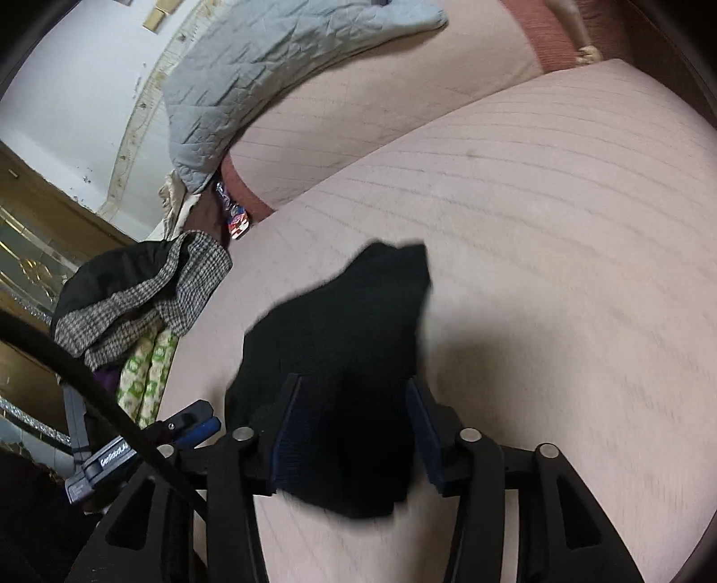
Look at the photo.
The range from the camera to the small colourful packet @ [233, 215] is 0.647 m.
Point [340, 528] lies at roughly 0.138 m from the camera.
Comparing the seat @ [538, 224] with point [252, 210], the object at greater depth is point [252, 210].
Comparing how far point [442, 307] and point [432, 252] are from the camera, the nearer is point [442, 307].
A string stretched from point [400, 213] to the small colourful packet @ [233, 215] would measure 0.551 m.
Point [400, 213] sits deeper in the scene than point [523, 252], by 0.105 m.
